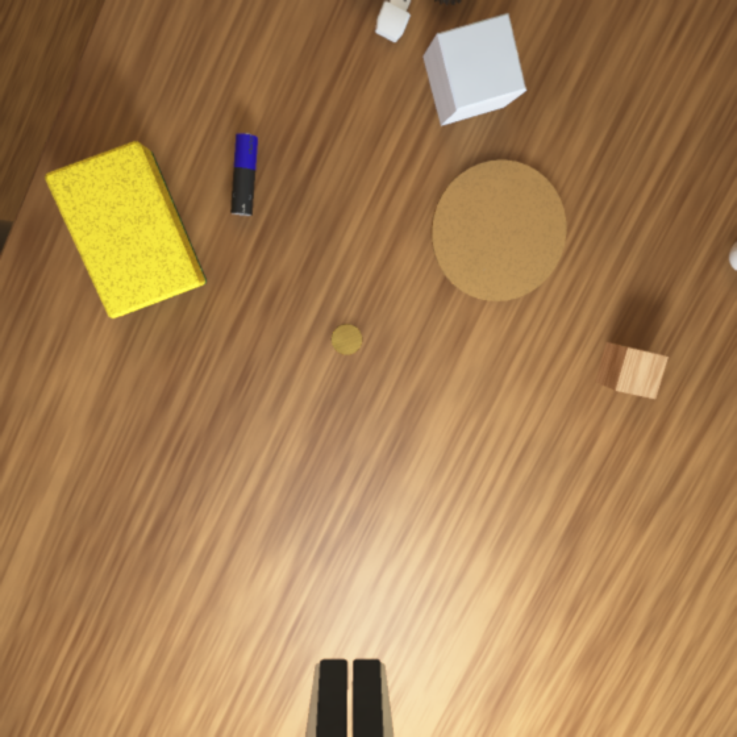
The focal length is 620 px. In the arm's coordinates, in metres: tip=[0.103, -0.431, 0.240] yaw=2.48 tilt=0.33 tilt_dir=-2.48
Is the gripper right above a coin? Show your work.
Coin: at (346, 338)
Going straight down, the gripper lands at: (313, 376)
Error right in the picture ≈ 0.024 m
Error up in the picture ≈ 0.028 m
Picture right, in the arm's axes = (cos(yaw), sin(yaw)) = (cos(2.48), sin(2.48)) = (-0.789, 0.614)
Picture up, in the arm's axes = (-sin(yaw), cos(yaw)) = (-0.614, -0.789)
Move = error right * picture right + error up * picture up = 0.024 * (-0.789, 0.614) + 0.028 * (-0.614, -0.789) = (-0.036, -0.007) m
New position = tip + move = (0.103, -0.431) + (-0.036, -0.007) = (0.067, -0.438) m
Distance to move = sqrt((-0.036)^2 + (-0.007)^2) = 0.037 m
Lined up (within 0.02 m)? 0.037 >= 0.02, so no
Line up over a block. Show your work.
Block: at (474, 69)
Going straight down, the gripper lands at: (313, 376)
Error right in the picture ≈ 0.096 m
Error up in the picture ≈ 0.197 m
Picture right, in the arm's axes = (cos(yaw), sin(yaw)) = (cos(2.48), sin(2.48)) = (-0.789, 0.614)
Picture up, in the arm's axes = (-sin(yaw), cos(yaw)) = (-0.614, -0.789)
Move = error right * picture right + error up * picture up = 0.096 * (-0.789, 0.614) + 0.197 * (-0.614, -0.789) = (-0.197, -0.096) m
New position = tip + move = (0.103, -0.431) + (-0.197, -0.096) = (-0.094, -0.527) m
Distance to move = sqrt((-0.197)^2 + (-0.096)^2) = 0.219 m
Lined up to begin with (within 0.02 m)? 0.219 >= 0.02, so no
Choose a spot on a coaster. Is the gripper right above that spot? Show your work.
Coaster: at (499, 230)
Going straight down, the gripper lands at: (313, 376)
Error right in the picture ≈ 0.130 m
Error up in the picture ≈ 0.104 m
Picture right, in the arm's axes = (cos(yaw), sin(yaw)) = (cos(2.48), sin(2.48)) = (-0.789, 0.614)
Picture up, in the arm's axes = (-sin(yaw), cos(yaw)) = (-0.614, -0.789)
Move = error right * picture right + error up * picture up = 0.130 * (-0.789, 0.614) + 0.104 * (-0.614, -0.789) = (-0.166, -0.002) m
New position = tip + move = (0.103, -0.431) + (-0.166, -0.002) = (-0.063, -0.433) m
Distance to move = sqrt((-0.166)^2 + (-0.002)^2) = 0.166 m
Lined up (within 0.02 m)? 0.166 >= 0.02, so no
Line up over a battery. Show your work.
Battery: at (244, 174)
Going straight down, the gripper lands at: (313, 376)
Error right in the picture ≈ -0.044 m
Error up in the picture ≈ 0.136 m
Picture right, in the arm's axes = (cos(yaw), sin(yaw)) = (cos(2.48), sin(2.48)) = (-0.789, 0.614)
Picture up, in the arm's axes = (-sin(yaw), cos(yaw)) = (-0.614, -0.789)
Move = error right * picture right + error up * picture up = -0.044 * (-0.789, 0.614) + 0.136 * (-0.614, -0.789) = (-0.049, -0.134) m
New position = tip + move = (0.103, -0.431) + (-0.049, -0.134) = (0.054, -0.565) m
Distance to move = sqrt((-0.049)^2 + (-0.134)^2) = 0.143 m
Lined up to begin with (within 0.02 m)? 0.143 >= 0.02, so no
